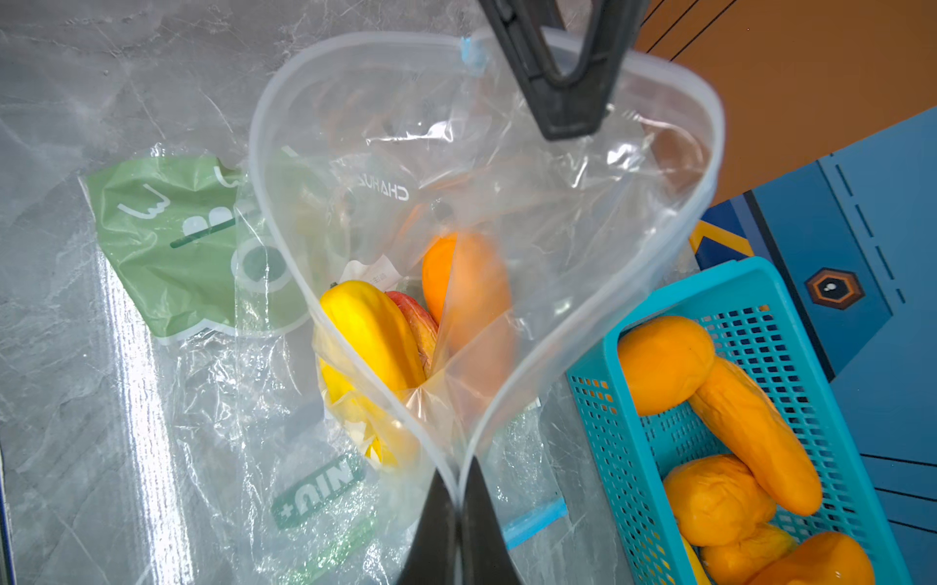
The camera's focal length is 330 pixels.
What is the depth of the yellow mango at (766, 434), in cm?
33.0
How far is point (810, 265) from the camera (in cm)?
39.1
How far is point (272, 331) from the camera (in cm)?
27.0
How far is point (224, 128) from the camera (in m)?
0.296
